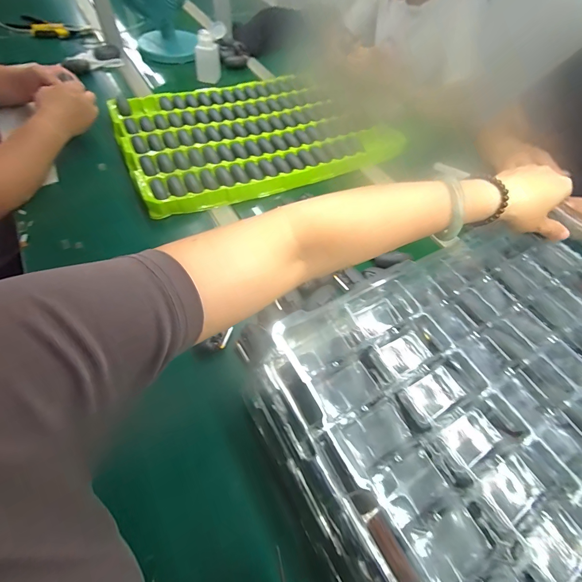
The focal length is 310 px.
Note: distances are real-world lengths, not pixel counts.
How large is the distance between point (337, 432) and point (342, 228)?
173mm

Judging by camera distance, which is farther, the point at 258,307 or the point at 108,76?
the point at 108,76

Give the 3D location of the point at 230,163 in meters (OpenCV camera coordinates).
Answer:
(-0.124, -0.260, 0.636)

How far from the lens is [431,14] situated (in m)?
0.84

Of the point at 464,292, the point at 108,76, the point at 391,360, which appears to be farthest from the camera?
the point at 108,76

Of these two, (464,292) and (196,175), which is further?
(196,175)

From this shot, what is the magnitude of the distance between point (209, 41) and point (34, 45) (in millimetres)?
653

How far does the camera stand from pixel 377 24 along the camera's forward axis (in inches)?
36.16

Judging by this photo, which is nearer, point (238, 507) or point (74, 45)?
point (238, 507)

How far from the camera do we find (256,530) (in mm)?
348

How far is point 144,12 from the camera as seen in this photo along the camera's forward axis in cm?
93.0

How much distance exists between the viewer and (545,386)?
0.32 m

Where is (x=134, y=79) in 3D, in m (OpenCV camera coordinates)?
(-0.457, -0.621, 0.912)

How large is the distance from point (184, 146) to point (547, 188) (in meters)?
0.61

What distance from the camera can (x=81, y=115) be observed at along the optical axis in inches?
24.05

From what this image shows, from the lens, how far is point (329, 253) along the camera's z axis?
10.64 inches

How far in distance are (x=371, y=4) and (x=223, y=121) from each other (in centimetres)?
61.8

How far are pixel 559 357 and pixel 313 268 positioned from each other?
295mm

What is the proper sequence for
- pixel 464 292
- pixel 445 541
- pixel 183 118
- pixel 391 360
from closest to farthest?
pixel 445 541, pixel 391 360, pixel 464 292, pixel 183 118

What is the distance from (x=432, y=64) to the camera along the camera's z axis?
0.94 meters

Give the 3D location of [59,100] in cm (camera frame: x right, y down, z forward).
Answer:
(-43.3, -35.5, 58.1)

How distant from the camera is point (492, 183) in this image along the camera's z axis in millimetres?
301

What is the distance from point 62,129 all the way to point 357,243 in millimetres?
641
